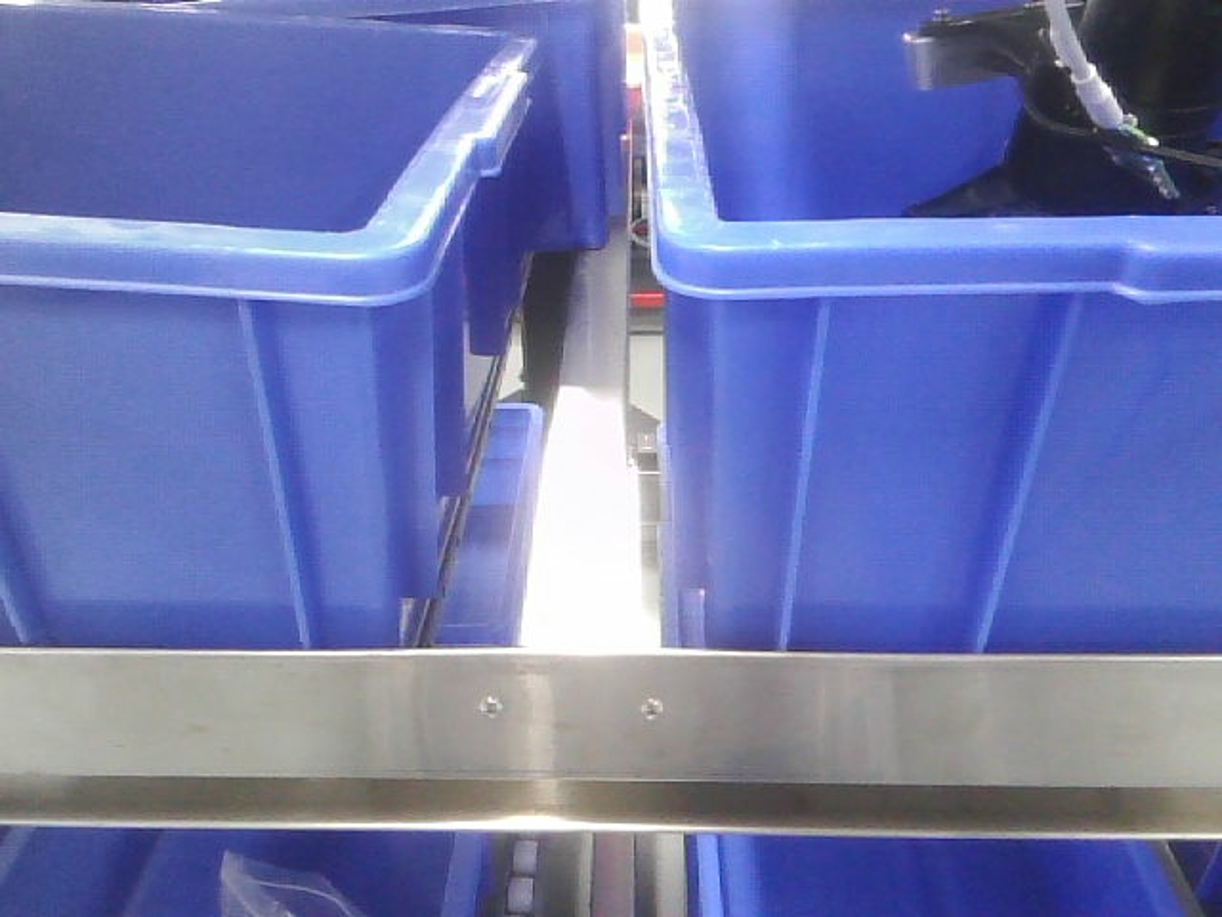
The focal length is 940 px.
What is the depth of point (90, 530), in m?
0.316
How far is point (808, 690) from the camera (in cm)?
32.7
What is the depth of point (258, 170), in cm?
57.8
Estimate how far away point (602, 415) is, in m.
0.465
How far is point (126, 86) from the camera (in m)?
0.553
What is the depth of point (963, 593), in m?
0.322
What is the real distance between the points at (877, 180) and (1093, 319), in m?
0.462
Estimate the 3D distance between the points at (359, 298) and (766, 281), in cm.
10.7
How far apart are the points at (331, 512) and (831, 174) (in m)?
0.510
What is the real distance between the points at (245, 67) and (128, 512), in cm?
34.3
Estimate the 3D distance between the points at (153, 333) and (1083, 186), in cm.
33.2
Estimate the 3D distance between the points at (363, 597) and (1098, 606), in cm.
25.3
